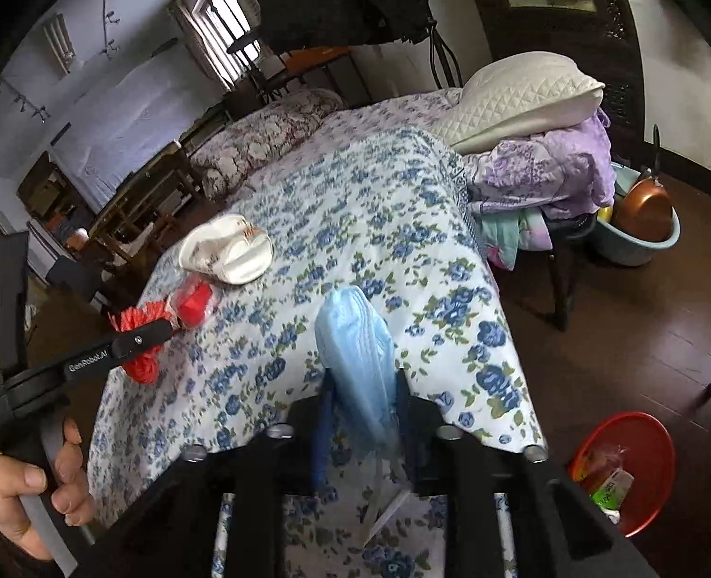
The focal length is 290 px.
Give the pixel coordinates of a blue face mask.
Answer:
(356,356)

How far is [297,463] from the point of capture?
0.06 metres

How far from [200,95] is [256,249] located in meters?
3.48

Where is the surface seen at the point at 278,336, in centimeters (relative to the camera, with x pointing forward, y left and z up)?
(19.1, 5.2, -3.2)

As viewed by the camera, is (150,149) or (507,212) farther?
(150,149)

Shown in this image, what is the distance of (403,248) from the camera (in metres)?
0.19

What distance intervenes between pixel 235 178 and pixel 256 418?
4.065 ft

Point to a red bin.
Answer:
[644,459]

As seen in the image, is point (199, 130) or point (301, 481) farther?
point (199, 130)

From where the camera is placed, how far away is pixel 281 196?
0.36 metres

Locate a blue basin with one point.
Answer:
(644, 239)

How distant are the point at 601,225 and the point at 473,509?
77.0 cm

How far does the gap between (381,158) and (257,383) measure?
0.26 m

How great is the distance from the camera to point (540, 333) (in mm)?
576

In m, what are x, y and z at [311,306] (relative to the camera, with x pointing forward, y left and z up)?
(0.196, 0.030, -0.012)

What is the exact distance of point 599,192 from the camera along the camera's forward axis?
10.89 inches

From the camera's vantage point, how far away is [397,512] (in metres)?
0.10

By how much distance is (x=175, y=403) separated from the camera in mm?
197

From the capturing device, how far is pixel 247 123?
127.3cm

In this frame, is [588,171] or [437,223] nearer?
[437,223]
